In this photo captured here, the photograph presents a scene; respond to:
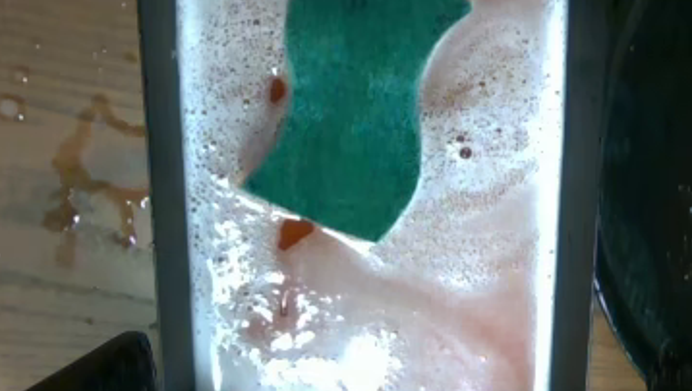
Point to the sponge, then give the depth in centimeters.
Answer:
(352, 88), 26.4 centimeters

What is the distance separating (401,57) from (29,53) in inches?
6.29

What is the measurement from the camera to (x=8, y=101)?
28.3 centimetres

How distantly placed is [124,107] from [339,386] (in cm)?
16.5

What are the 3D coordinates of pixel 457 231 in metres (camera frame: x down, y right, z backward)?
(0.017, 0.053, -0.297)

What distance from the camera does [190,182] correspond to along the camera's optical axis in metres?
0.284

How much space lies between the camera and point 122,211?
29.8 centimetres

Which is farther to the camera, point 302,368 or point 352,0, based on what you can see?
point 302,368

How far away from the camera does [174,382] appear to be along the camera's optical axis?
30.5 centimetres

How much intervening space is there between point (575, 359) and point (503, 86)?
143 millimetres

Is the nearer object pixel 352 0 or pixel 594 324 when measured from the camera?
pixel 352 0

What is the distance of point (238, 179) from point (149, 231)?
0.051 m

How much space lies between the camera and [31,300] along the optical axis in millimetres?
307

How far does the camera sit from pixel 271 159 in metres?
0.275

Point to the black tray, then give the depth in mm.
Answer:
(588,184), 288 mm

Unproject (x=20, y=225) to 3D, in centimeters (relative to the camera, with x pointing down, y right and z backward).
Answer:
(1.3, -14.6, -29.8)

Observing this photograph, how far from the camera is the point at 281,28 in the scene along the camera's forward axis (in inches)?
10.49

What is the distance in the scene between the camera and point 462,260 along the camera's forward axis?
301 mm
